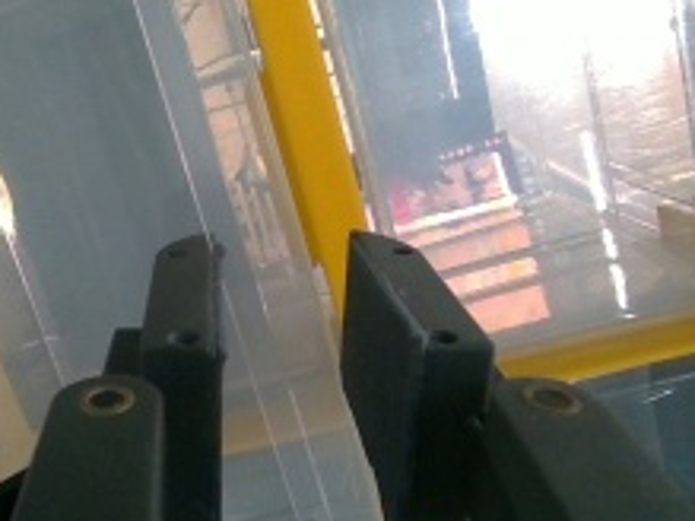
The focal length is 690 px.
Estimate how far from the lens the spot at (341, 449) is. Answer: Close to 156 millimeters.
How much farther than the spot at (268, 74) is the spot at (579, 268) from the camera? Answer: Close to 29 millimeters.
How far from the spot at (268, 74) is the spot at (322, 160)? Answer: Roughly 21 millimeters in a straight line.
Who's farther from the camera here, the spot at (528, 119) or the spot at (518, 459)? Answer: That's the spot at (528, 119).
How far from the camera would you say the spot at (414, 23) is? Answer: Approximately 149 millimeters.
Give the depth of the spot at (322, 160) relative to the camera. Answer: About 145 millimeters from the camera.
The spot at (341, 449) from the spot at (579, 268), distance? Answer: About 67 millimeters.
